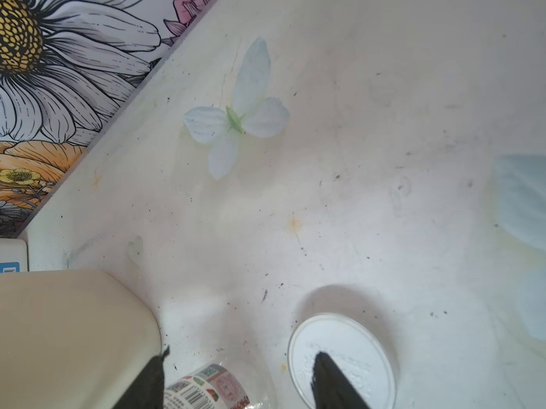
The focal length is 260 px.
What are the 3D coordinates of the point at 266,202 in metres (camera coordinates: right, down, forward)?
(-0.007, -0.001, 0.221)

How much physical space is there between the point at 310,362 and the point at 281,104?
18.4cm

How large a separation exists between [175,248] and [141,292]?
80mm

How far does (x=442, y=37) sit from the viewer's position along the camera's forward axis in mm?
173

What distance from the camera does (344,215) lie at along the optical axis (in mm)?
190

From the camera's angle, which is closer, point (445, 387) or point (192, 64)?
point (445, 387)

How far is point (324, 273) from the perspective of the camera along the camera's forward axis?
193 mm

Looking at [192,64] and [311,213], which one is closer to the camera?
[311,213]

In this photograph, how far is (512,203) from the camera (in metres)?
0.15

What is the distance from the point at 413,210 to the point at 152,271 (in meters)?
0.26

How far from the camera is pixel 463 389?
15.3cm

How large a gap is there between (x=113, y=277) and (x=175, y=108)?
221 mm

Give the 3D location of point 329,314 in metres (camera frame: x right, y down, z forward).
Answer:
(0.037, 0.069, 0.179)

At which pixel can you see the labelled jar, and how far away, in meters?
[205,398], 0.159 meters

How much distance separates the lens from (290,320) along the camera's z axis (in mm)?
202

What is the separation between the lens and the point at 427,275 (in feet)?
0.54

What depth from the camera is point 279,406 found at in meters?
0.20

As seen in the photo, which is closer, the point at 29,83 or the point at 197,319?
the point at 197,319
